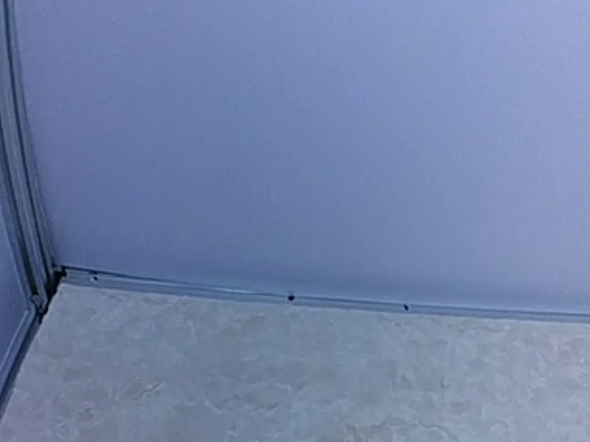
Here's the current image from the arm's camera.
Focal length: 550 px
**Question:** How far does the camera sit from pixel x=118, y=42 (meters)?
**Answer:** about 0.43 m

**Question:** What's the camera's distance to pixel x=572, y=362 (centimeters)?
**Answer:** about 51 cm

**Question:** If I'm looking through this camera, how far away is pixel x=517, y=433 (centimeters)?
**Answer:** about 43 cm

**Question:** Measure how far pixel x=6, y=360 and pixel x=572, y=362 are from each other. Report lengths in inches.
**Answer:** about 23 in

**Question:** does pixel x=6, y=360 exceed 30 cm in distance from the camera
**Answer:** yes

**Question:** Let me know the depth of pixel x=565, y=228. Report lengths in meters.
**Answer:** about 0.53 m

